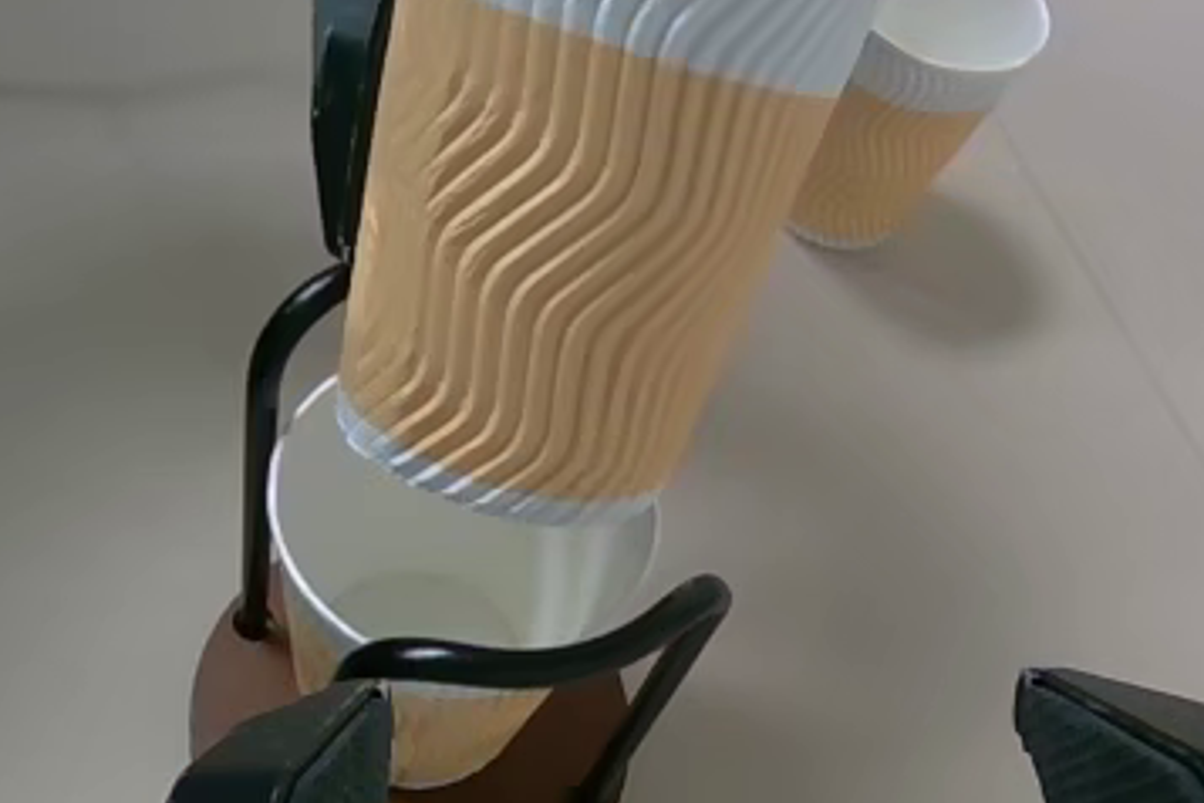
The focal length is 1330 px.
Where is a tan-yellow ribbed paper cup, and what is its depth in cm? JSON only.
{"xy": [622, 52], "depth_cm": 15.5}
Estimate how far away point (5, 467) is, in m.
0.321
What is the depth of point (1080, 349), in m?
0.428
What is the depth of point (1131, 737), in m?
0.088
